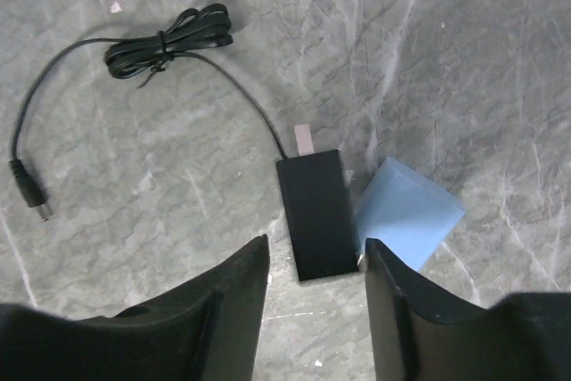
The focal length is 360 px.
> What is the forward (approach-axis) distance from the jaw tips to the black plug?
4.8cm.
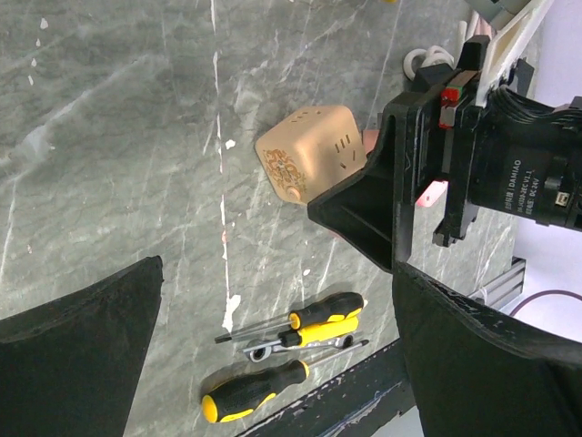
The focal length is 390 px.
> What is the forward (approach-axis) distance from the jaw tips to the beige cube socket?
12.5cm.
